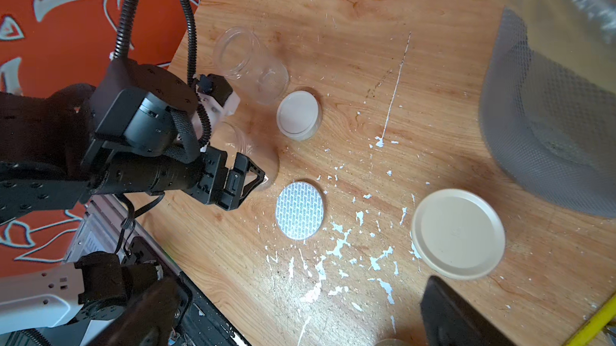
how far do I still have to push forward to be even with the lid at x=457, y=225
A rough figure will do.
About 0.14 m.

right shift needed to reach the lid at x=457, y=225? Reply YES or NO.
YES.

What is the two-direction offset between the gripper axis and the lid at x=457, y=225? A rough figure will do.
Right 0.16 m / down 0.10 m.

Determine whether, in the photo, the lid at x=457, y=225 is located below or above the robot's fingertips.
Above.

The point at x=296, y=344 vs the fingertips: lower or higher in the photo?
Lower.

